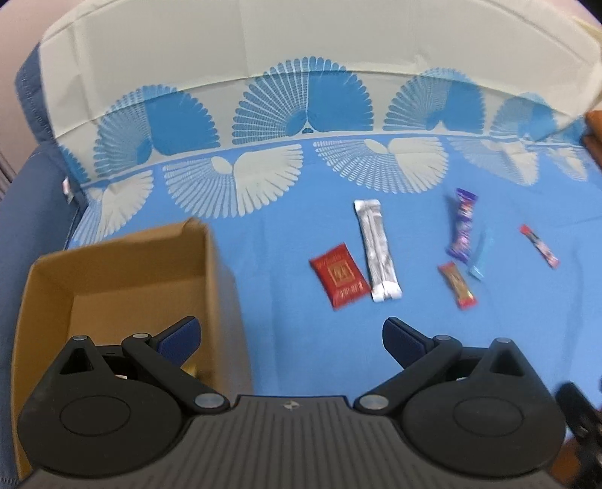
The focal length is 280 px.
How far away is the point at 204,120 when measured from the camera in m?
0.451

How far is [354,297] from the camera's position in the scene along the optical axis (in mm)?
352

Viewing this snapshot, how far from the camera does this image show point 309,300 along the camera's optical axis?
0.357 m

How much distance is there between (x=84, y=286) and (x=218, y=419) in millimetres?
399

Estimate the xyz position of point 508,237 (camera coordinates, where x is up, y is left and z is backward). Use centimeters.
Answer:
(2.4, -36.7, -37.7)

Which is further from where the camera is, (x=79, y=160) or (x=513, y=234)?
(x=79, y=160)

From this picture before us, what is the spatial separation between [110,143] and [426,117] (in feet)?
2.102

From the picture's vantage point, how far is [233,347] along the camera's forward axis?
0.842 ft

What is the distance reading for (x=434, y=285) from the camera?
350mm

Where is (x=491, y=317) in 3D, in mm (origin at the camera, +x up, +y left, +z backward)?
(-93, -278, -314)

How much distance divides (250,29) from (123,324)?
1.602 feet

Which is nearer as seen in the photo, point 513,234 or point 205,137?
point 513,234

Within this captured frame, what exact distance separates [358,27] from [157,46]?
0.345 m

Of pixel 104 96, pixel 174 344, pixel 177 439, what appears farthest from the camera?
pixel 104 96

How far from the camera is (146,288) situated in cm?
34.9

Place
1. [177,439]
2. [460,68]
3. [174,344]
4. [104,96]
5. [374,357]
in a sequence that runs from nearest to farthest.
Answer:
[177,439]
[174,344]
[374,357]
[104,96]
[460,68]

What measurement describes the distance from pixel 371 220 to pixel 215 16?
420 mm

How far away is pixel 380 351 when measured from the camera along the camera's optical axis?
31.3 cm

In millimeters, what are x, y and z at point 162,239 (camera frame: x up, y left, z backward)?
(14, 143, -280)

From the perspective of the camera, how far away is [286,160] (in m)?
0.492

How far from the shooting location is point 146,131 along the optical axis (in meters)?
0.438

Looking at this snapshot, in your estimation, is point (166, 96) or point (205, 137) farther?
point (205, 137)

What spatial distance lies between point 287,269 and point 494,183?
1.441ft
